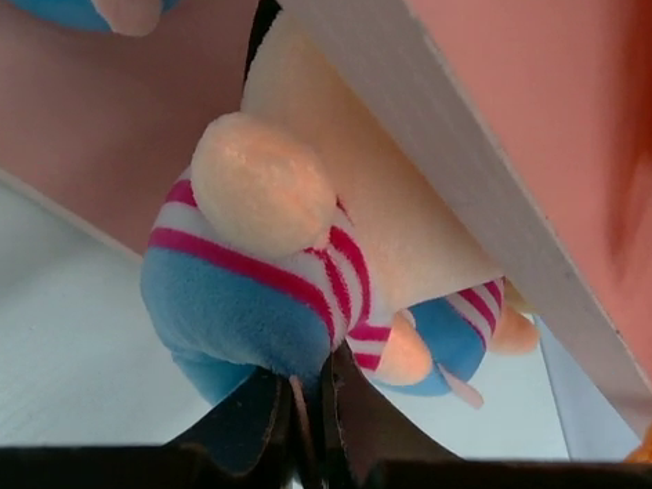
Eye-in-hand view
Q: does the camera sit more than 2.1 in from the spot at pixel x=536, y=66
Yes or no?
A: yes
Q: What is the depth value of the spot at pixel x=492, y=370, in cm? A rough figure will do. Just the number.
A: 46
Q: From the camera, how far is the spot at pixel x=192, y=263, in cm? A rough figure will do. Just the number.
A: 11
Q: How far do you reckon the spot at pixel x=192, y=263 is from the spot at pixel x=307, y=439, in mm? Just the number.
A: 44
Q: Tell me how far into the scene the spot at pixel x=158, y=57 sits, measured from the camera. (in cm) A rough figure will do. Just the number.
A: 21
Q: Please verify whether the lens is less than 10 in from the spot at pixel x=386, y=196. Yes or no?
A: yes
